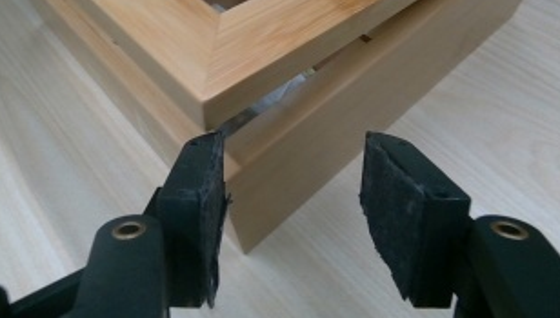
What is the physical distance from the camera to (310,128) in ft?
0.467

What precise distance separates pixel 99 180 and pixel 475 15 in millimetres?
212

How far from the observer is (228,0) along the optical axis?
176mm

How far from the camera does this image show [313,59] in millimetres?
110

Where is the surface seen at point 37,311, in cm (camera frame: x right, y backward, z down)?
(-3.8, -6.1, 2.4)

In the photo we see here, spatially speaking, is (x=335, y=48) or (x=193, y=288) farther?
(x=335, y=48)

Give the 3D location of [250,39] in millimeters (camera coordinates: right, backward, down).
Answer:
(-8, -103, -32)

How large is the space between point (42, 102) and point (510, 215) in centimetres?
26.6

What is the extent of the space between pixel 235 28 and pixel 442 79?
168mm

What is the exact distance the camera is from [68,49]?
25.5 cm

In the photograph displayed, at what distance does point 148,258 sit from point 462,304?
54mm

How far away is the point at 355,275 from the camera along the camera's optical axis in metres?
0.181

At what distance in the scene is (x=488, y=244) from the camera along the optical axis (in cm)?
6.5

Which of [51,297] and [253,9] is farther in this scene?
[253,9]

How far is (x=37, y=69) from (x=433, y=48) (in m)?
0.240

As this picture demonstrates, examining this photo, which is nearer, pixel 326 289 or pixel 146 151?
pixel 326 289

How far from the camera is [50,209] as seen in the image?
0.200 m

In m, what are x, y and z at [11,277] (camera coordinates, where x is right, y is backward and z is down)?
(-0.128, -0.184, 0.056)

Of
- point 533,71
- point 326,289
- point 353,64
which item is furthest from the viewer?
point 533,71

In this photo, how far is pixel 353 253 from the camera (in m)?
0.186

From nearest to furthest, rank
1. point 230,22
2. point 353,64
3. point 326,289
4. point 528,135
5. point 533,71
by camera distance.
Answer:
1. point 230,22
2. point 353,64
3. point 326,289
4. point 528,135
5. point 533,71

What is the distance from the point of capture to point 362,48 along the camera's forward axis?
14.7 cm
